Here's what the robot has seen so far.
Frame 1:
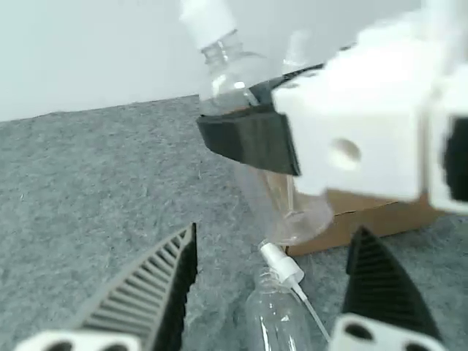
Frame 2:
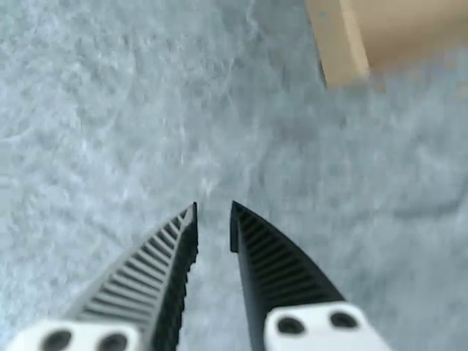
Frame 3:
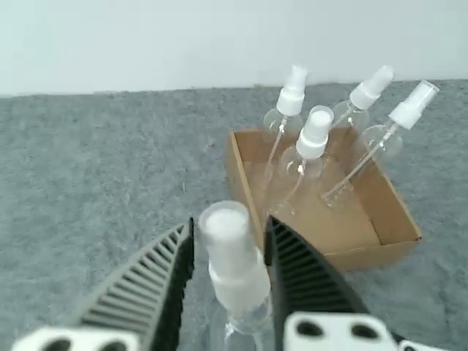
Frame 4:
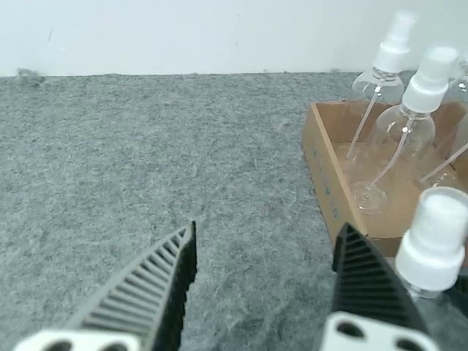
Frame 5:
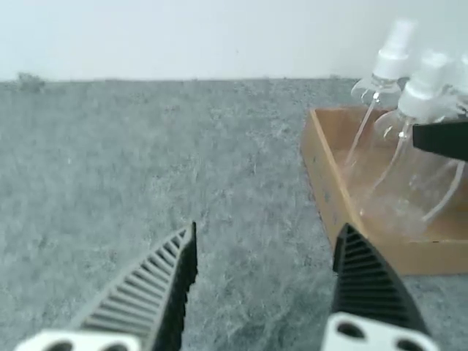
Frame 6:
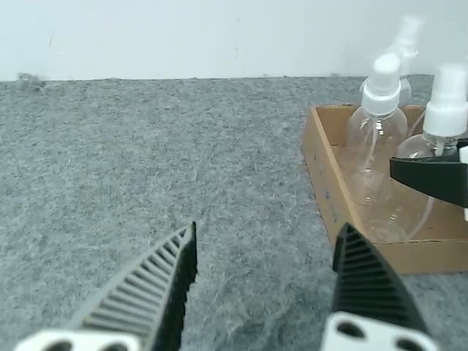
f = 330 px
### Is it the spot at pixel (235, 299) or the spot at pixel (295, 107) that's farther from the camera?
spot at pixel (295, 107)

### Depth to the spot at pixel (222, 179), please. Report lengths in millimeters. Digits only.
332

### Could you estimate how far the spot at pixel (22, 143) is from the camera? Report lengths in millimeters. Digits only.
367

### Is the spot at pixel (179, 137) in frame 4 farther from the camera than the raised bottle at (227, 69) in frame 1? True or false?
true

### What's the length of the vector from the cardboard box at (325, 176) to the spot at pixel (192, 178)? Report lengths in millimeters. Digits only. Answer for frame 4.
111

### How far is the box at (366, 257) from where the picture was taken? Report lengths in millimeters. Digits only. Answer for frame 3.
330

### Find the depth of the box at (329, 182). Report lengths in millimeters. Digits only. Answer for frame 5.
268

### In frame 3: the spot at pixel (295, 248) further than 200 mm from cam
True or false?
false

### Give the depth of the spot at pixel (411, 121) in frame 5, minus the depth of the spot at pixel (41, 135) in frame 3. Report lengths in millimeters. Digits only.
-197

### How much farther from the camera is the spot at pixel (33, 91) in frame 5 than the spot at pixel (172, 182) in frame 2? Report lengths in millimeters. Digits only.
189

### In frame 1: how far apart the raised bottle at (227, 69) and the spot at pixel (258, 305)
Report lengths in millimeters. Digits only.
172

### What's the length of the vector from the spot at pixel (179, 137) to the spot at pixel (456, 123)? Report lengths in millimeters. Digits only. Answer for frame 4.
250

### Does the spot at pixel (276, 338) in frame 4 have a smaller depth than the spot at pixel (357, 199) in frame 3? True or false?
true

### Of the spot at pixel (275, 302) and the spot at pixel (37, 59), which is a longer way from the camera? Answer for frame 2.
spot at pixel (37, 59)

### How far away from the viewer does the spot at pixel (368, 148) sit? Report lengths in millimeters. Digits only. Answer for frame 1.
74

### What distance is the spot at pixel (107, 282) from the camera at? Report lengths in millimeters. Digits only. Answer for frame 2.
89

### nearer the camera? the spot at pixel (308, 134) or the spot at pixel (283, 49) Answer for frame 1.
spot at pixel (308, 134)

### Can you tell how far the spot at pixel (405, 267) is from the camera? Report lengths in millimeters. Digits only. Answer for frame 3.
356

